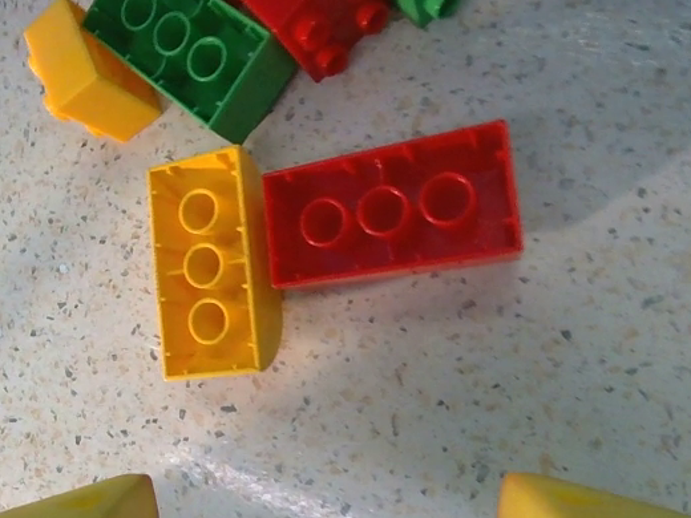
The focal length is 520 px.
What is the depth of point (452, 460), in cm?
14.5
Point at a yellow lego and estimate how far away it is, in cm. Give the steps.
Position in the image: (210, 264)
Endpoints: (204, 154), (225, 373)
Span in pixels = sqrt((225 - 204)^2 + (373 - 154)^2) = 220 px
Physical span: about 6.3 cm
Distance = focal length * physical span / span in pixels = 520 * 6.3 / 220 = 14.9 cm
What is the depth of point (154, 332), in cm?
18.0
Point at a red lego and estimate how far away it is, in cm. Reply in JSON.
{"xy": [391, 210], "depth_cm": 13.4}
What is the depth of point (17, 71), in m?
0.207
